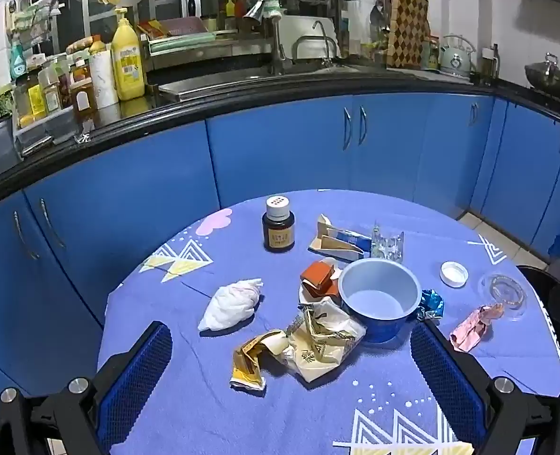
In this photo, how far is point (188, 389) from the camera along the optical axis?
23.8 centimetres

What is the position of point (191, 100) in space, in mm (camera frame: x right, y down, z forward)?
(-168, -240, 496)

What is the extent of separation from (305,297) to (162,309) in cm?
17.3

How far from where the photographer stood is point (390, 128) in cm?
77.7

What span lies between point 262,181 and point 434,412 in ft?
1.78

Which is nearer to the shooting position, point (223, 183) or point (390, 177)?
point (223, 183)

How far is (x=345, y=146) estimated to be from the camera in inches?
28.27

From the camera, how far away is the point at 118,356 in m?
0.08

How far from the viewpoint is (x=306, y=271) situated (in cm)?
32.7

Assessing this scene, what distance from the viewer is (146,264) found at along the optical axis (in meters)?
0.39

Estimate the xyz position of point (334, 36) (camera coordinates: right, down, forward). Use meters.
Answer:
(0.222, -0.817, 1.029)

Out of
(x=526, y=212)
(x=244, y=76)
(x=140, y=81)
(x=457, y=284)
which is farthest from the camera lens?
(x=526, y=212)

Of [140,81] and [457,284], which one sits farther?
[140,81]

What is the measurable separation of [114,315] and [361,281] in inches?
12.03

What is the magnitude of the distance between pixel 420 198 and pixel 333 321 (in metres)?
0.98

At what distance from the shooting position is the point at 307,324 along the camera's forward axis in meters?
0.25

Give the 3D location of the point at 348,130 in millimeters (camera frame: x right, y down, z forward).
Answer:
(172, -248, 699)

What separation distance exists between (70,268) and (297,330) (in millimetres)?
489

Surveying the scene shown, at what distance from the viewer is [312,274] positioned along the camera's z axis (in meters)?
0.32

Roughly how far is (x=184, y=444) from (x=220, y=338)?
0.12 m

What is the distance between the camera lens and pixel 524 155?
3.471ft

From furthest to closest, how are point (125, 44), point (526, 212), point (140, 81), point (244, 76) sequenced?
point (526, 212) → point (244, 76) → point (140, 81) → point (125, 44)

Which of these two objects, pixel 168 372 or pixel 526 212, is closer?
pixel 168 372
